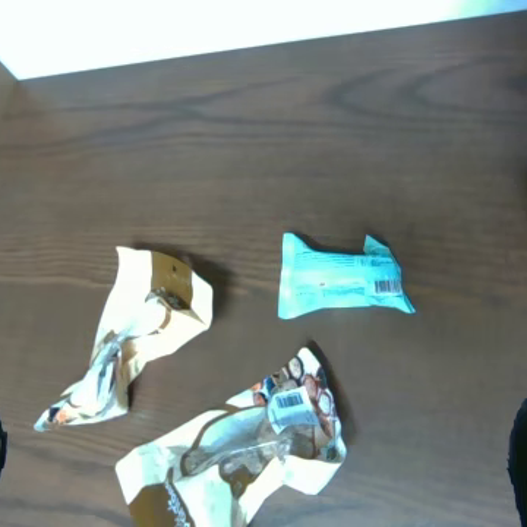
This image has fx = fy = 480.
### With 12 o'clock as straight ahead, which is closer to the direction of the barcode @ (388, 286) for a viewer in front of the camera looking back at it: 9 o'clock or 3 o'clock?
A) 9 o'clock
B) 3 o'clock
A

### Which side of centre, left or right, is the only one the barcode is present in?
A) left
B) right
B

